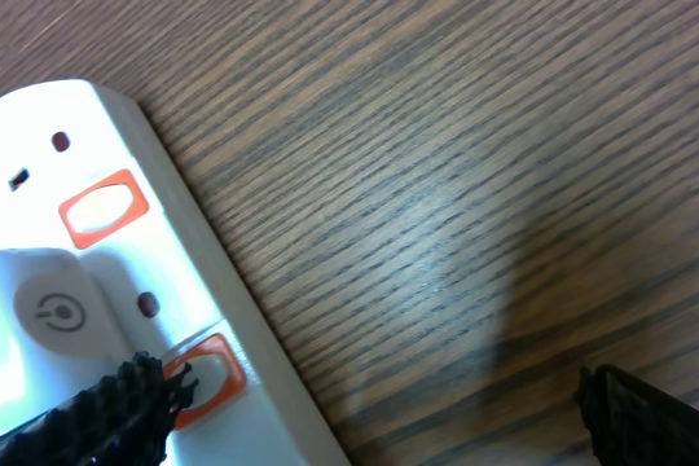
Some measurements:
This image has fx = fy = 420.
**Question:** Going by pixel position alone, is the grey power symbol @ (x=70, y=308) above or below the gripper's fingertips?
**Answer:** above

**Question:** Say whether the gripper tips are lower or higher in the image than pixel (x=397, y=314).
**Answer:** lower

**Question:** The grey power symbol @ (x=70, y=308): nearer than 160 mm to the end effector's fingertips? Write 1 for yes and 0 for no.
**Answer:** 1

